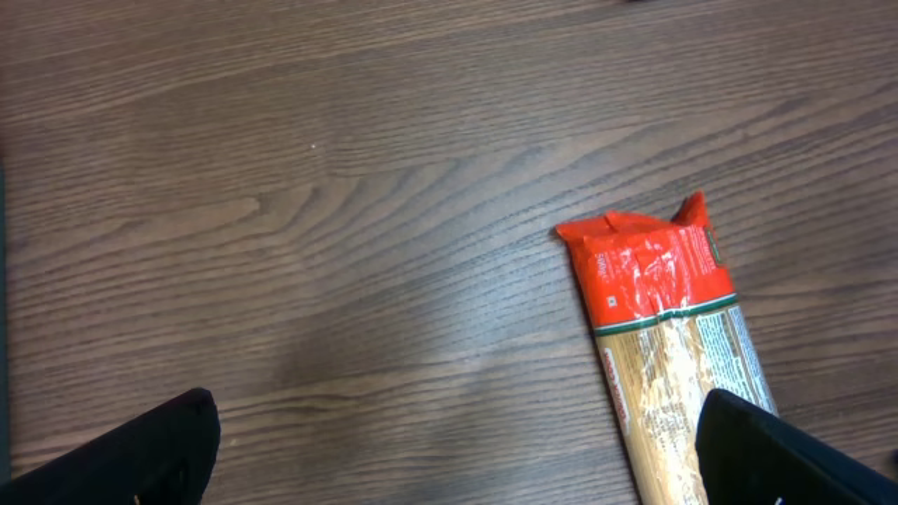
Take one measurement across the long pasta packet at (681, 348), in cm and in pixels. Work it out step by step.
Actual span ≈ 8.1 cm
Opposite edges: (604, 373), (746, 328)
Span in pixels = √((746 - 604)² + (373 - 328)²) = 149 px
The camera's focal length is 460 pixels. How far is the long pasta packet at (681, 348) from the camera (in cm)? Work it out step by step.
Depth = focal length × actual span / span in pixels = 460 × 8.1 / 149 = 25.0 cm
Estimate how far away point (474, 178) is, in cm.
29.6
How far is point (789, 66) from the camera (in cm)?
31.1
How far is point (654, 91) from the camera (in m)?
0.307
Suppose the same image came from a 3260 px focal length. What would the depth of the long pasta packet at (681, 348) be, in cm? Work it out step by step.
Depth = focal length × actual span / span in pixels = 3260 × 8.1 / 149 = 177.2 cm
